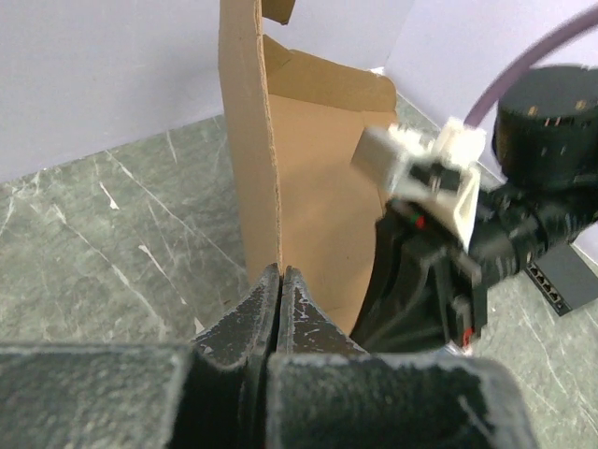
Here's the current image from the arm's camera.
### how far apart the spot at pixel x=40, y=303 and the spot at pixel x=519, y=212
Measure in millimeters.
445 mm

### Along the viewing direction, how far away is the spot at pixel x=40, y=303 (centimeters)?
41.2 cm

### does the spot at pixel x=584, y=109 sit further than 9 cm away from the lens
yes

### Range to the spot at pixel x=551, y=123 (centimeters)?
21.3 cm

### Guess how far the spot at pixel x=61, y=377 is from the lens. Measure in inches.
1.3 in

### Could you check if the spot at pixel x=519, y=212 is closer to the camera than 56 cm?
yes

